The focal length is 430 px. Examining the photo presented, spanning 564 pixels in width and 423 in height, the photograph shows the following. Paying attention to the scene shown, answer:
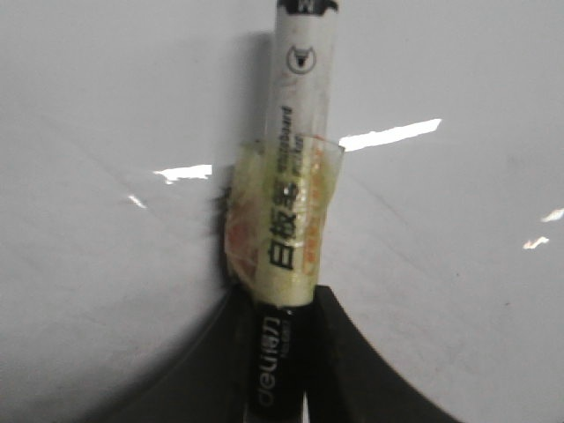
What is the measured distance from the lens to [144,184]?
11.1 cm

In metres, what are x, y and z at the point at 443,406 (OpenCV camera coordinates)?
(0.058, 0.077, 0.159)

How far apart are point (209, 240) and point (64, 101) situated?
0.05 m

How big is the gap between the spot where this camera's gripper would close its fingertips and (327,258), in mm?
26

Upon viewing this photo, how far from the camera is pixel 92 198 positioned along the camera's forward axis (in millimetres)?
106

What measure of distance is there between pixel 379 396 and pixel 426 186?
0.09 meters

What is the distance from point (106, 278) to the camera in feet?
0.36

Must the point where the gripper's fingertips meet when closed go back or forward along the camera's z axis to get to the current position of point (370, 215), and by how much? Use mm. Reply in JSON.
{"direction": "forward", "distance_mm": 22}

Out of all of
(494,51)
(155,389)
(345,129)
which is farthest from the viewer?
(494,51)

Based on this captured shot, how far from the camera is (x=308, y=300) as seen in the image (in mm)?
98

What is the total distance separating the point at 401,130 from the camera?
0.14m

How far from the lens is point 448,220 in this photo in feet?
0.50

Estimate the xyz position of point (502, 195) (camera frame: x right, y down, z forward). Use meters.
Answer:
(0.081, 0.000, 0.162)

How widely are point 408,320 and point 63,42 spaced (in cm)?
13.0

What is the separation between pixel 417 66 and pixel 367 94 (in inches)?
0.84

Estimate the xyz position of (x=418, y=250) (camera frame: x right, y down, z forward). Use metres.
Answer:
(0.046, 0.019, 0.147)

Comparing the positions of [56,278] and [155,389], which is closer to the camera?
[155,389]

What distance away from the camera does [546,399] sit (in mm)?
183

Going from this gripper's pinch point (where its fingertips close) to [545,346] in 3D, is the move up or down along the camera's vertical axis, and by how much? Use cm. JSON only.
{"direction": "down", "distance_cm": 3.0}

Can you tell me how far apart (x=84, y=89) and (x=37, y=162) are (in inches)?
0.79

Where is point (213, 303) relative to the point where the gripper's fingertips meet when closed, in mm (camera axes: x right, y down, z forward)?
(-19, -2, 6)

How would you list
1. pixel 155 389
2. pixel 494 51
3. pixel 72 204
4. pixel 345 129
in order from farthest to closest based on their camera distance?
pixel 494 51 → pixel 345 129 → pixel 72 204 → pixel 155 389

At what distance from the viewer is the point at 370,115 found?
0.13 m

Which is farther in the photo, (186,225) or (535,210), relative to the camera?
(535,210)

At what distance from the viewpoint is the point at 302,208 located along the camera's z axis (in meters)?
0.10

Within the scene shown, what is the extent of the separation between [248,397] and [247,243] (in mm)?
33
